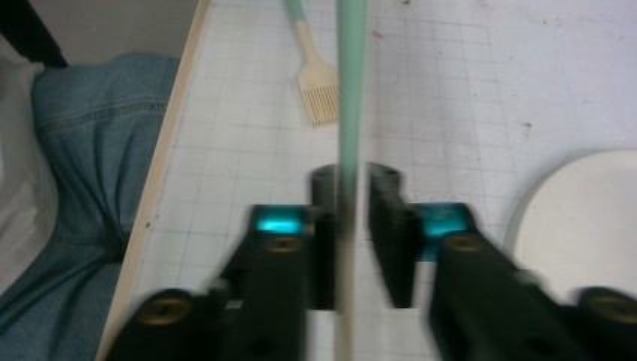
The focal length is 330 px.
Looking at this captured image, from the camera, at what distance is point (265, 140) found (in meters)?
0.23

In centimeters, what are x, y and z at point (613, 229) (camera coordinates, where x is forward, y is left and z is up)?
(20.2, -18.4, -3.1)

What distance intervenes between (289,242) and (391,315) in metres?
0.14

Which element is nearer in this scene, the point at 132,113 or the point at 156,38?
the point at 132,113

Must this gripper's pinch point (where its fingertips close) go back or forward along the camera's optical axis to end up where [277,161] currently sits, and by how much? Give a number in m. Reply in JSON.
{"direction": "forward", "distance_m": 0.111}

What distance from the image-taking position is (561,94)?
10.03 inches

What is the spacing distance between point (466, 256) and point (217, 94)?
222mm

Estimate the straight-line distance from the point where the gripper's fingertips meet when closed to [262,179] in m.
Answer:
0.12

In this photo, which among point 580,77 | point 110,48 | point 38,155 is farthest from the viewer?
point 110,48

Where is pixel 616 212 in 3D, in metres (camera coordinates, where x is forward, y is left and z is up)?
(0.206, -0.189, -0.021)

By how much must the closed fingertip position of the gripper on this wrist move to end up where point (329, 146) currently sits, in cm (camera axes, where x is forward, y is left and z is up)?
(11.7, 0.1, 3.0)

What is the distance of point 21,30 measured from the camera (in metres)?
0.41

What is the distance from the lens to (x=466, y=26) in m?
0.28

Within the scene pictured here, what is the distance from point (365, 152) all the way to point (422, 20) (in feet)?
0.47

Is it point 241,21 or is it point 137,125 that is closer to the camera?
point 241,21

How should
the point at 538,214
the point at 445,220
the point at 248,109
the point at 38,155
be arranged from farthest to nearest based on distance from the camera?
the point at 38,155 > the point at 248,109 > the point at 538,214 > the point at 445,220

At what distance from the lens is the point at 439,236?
7.2cm

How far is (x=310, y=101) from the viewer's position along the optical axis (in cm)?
23.6

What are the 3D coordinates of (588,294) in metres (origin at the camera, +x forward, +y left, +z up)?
(0.055, -0.046, -0.019)

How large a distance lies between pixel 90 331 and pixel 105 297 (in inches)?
1.32

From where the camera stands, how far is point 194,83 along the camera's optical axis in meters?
0.25

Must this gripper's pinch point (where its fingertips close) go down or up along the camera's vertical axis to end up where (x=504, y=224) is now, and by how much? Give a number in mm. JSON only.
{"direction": "down", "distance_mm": 23}

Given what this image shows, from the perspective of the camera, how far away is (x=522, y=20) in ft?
0.94

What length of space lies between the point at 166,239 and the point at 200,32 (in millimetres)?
171

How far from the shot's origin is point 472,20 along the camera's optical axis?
28.3 centimetres

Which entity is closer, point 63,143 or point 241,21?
point 241,21

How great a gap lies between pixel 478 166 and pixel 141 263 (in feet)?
0.75
